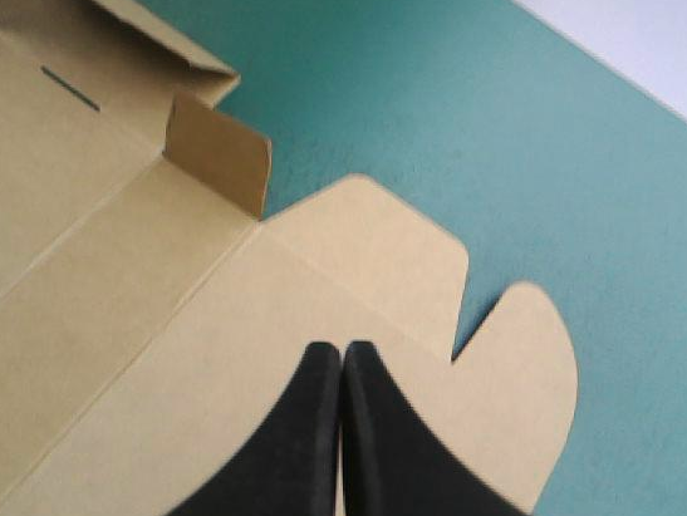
(1) Work out whether pixel (407, 266) or pixel (526, 103) is the more distant one.
A) pixel (407, 266)
B) pixel (526, 103)
Solution: B)
(2) What distance separates pixel (246, 512) from the camera?
A) 68 mm
B) 36 mm
Solution: A)
(3) Work out how far pixel (72, 133) is from the camera's viewpoint.
A) 121 mm
B) 238 mm
C) 61 mm
D) 472 mm
Solution: D)
(4) Guess how far pixel (455, 108) is from the lens.
A) 129 mm
B) 347 mm
C) 212 mm
D) 569 mm
Solution: D)
(5) From pixel (526, 103), how far is pixel (72, 133)?
A) 405 mm
B) 707 mm
Solution: A)
(6) what depth is pixel (258, 60) at
A) 295 mm
B) 537 mm
Solution: B)
(7) From the camera, how far is pixel (624, 350)?
A) 1004 mm
B) 517 mm
C) 266 mm
Solution: B)
